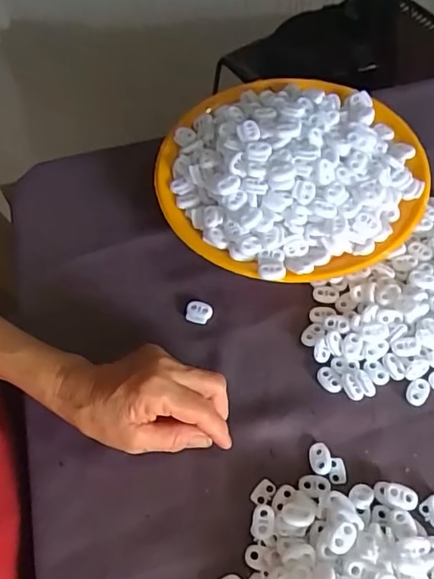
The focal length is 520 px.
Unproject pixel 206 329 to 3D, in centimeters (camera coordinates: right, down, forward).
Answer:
(-0.9, 3.4, 44.9)

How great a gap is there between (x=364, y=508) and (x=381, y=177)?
271 mm

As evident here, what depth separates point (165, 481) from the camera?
0.38m

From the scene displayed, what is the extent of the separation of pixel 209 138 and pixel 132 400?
27.5cm

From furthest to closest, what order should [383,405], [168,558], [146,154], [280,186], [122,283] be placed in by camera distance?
1. [146,154]
2. [122,283]
3. [280,186]
4. [383,405]
5. [168,558]

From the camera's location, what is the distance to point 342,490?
36.4 cm

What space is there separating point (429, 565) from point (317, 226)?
10.31 inches

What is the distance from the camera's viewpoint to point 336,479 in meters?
0.37

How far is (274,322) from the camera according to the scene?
447 millimetres

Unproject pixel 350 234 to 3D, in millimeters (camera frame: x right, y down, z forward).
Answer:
(110, -45, 435)

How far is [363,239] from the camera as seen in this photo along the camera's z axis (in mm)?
437

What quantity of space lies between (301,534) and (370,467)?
0.07 meters

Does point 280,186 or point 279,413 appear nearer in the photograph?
point 279,413

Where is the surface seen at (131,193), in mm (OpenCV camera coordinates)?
(-85, -96, 530)

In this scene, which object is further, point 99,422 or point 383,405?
point 383,405

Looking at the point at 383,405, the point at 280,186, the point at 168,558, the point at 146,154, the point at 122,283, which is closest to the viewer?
the point at 168,558

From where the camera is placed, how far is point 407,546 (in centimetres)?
33.4

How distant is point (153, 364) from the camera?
0.37 m

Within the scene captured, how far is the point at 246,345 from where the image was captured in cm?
44.1

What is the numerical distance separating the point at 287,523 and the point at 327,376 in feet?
0.39

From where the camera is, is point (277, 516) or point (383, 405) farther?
point (383, 405)

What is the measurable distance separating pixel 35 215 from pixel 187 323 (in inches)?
8.00

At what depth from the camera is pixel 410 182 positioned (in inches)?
18.31
